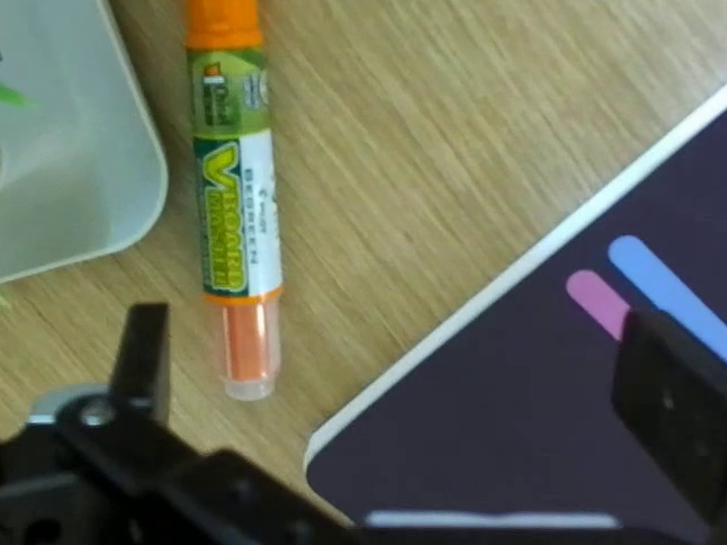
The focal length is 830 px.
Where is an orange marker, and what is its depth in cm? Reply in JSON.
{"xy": [231, 136], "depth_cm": 20.0}
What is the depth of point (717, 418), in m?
0.128
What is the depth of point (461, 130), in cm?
21.2
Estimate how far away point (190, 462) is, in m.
0.098
